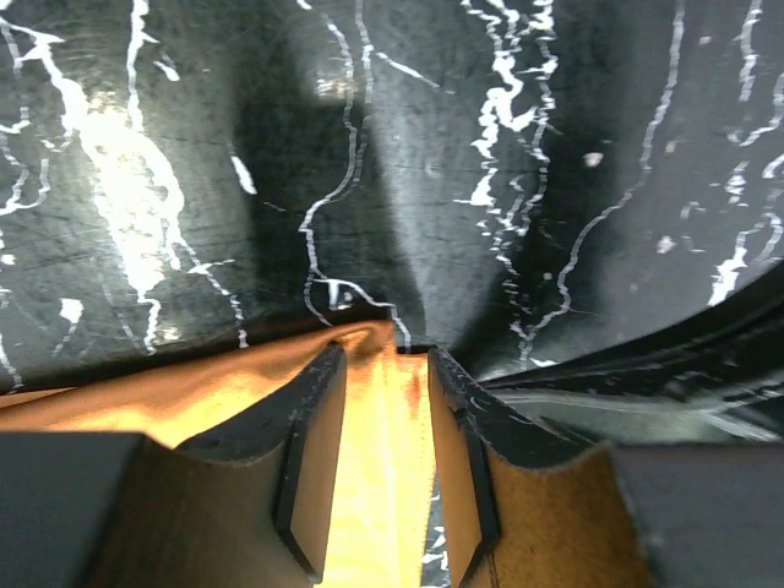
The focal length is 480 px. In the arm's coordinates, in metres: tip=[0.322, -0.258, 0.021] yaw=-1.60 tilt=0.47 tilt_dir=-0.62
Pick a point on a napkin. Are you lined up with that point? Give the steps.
Napkin: at (374, 464)
Spot straight below the gripper: (383, 350)
Error right in the picture ≈ -0.004 m
Error up in the picture ≈ -0.047 m
Picture right, in the arm's axes = (cos(yaw), sin(yaw)) = (cos(-1.60), sin(-1.60)) = (-0.029, -1.000)
Picture up, in the arm's axes = (-sin(yaw), cos(yaw)) = (1.000, -0.029)
Move = error right × picture right + error up × picture up = -0.004 × (-0.029, -1.000) + (-0.047) × (1.000, -0.029) = (-0.047, 0.005) m
New position = tip + move = (0.322, -0.258) + (-0.047, 0.005) = (0.275, -0.253) m
Distance to move = √((-0.047)² + 0.005²) = 0.047 m
Lined up (within 0.02 m)? 0.047 ≥ 0.02, so no
